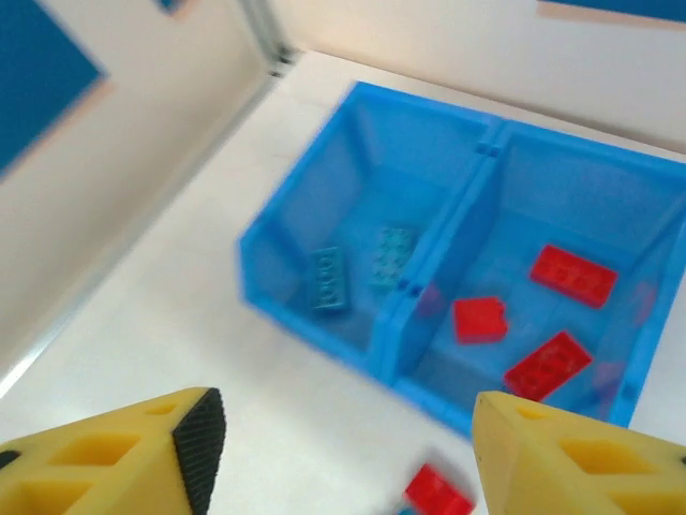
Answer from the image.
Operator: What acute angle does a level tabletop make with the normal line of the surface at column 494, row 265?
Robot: About 89°.
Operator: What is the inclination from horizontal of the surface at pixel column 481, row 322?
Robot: About 1°.
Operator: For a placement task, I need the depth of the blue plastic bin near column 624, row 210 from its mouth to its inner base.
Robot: About 10.8 cm.
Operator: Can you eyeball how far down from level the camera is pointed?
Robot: About 60°.
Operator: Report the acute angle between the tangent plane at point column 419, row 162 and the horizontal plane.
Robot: About 88°.
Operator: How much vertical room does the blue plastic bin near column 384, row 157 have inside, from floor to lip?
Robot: About 10.7 cm.
